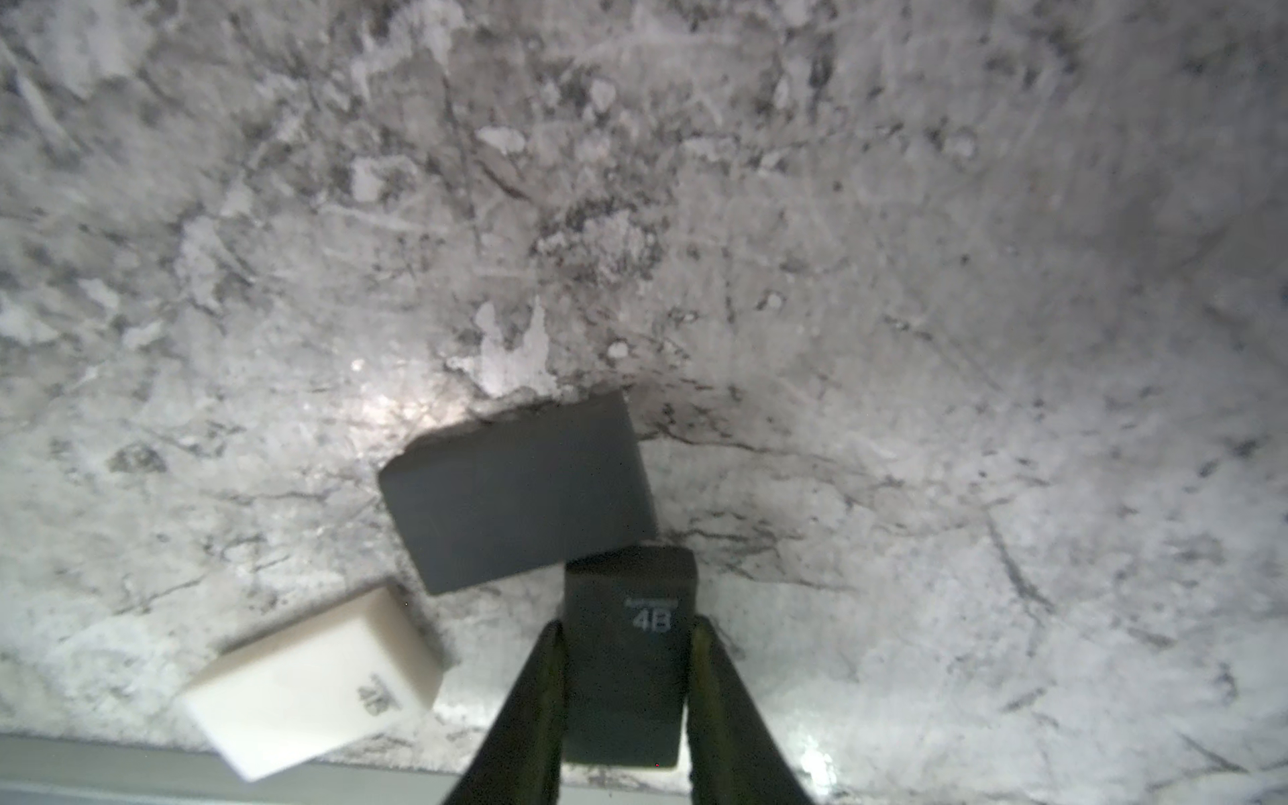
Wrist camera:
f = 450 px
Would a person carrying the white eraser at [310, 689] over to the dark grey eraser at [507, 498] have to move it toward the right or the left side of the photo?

Right.

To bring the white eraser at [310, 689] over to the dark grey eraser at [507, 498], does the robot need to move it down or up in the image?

Up.

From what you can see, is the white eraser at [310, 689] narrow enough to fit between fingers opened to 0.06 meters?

Yes.

